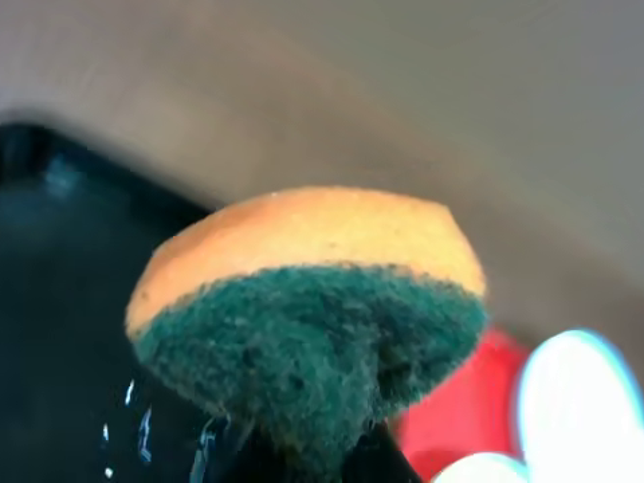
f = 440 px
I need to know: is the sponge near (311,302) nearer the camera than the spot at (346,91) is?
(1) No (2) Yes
2
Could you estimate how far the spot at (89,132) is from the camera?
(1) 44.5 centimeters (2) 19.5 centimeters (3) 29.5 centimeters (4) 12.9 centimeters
3
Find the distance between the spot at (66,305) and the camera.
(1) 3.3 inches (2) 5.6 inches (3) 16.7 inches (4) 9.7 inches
4
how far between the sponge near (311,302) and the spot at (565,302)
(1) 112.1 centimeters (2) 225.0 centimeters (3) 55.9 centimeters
3
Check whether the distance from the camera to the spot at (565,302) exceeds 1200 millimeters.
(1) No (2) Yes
1
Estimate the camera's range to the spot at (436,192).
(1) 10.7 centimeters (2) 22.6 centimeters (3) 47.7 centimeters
3
